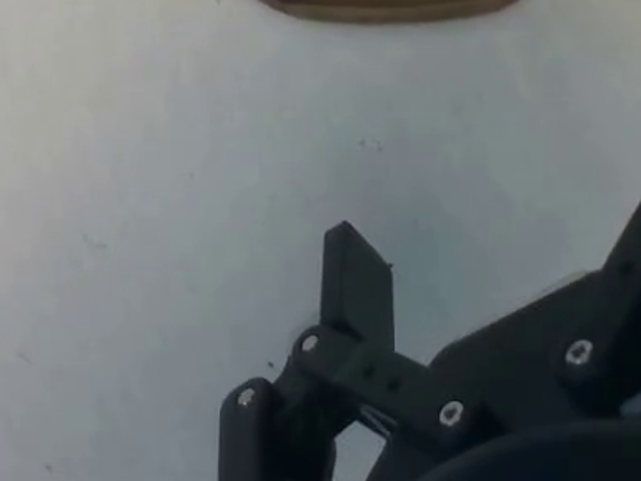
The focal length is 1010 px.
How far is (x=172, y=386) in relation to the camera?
1.464 feet

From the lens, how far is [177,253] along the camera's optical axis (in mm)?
402

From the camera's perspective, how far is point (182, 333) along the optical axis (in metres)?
0.43

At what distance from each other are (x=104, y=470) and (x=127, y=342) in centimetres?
8.6

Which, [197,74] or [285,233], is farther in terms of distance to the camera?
[285,233]

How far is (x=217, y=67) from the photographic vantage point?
35.2 cm

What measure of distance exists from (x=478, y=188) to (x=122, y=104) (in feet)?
0.43

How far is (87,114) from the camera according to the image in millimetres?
367

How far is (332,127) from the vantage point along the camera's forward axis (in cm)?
36.2

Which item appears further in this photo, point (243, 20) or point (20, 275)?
point (20, 275)

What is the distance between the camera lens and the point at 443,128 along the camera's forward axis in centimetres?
35.8

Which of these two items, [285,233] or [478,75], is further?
[285,233]

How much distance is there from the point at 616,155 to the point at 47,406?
27.0cm

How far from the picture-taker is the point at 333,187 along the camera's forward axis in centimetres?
37.6

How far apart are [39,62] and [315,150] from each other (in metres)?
0.10

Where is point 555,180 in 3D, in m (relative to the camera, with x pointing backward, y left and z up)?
(-0.367, -0.086, 0.022)

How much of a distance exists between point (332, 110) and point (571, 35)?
85 mm

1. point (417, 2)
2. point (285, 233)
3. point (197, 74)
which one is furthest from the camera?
point (285, 233)

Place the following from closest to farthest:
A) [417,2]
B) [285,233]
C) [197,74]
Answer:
1. [417,2]
2. [197,74]
3. [285,233]

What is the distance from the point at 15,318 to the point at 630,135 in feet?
0.84

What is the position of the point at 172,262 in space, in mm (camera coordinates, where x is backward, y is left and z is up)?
(-404, 58, -9)

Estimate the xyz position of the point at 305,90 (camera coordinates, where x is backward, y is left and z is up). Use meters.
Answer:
(-0.354, 0.005, 0.052)

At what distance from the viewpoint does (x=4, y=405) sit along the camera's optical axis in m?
0.46
